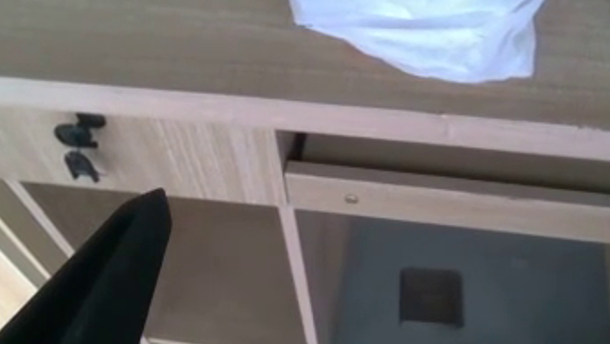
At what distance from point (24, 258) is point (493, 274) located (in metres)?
0.784

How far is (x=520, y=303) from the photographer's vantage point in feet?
3.403

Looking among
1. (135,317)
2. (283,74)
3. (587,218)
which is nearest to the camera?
(135,317)

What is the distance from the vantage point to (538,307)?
1.029 metres

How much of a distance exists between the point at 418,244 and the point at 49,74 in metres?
0.835

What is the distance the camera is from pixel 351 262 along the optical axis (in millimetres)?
1122

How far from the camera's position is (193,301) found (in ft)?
3.130

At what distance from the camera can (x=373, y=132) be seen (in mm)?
407

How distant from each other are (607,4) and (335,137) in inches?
9.09

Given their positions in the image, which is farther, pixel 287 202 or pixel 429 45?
pixel 287 202

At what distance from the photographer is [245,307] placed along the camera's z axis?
0.944 meters

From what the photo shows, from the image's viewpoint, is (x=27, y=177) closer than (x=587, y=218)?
No

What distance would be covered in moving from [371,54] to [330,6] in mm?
45

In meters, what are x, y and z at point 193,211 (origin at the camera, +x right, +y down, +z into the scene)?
(-0.198, 0.073, 1.065)

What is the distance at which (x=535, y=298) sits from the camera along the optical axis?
1.043 meters

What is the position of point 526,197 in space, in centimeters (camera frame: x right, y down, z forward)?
(17.8, 2.0, 46.7)

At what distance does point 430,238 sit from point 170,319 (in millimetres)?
518

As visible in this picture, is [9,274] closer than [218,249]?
Yes

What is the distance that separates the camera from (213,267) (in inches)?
38.97

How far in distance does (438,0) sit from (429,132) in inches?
3.44

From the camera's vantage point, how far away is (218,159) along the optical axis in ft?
1.609

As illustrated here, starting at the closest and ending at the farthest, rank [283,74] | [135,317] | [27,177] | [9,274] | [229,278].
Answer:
[135,317] → [283,74] → [27,177] → [9,274] → [229,278]

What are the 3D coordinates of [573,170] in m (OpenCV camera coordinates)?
(0.212, -0.001, 0.458)
